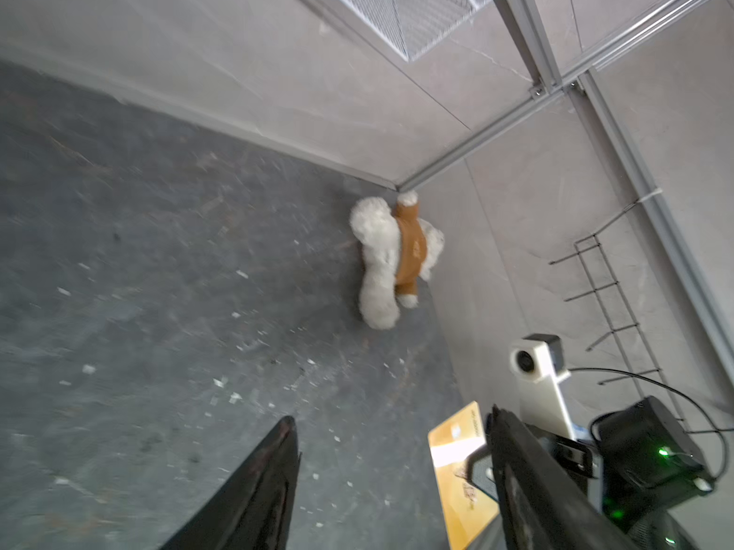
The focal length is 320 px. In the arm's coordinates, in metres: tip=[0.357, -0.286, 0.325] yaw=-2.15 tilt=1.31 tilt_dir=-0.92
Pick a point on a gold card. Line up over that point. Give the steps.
Gold card: at (447, 439)
Where the gripper would land: (80, 493)
Offset right in the image ≈ 0.156 m
Offset up in the image ≈ 0.030 m
Image right, in the arm's axes = (cos(yaw), sin(yaw)) = (cos(-2.15), sin(-2.15)) = (-0.547, -0.837)
Image up, in the arm's axes = (-sin(yaw), cos(yaw)) = (0.837, -0.547)
Move = offset right * image right + offset up * image up = 0.156 * (-0.547, -0.837) + 0.030 * (0.837, -0.547) = (-0.060, -0.147) m
Target = tip + move = (0.357, -0.286) + (-0.060, -0.147) = (0.297, -0.433) m
Length of the move = sqrt((-0.060)^2 + (-0.147)^2) = 0.159 m
Lined up before moving (within 0.02 m)? 0.159 >= 0.02, so no
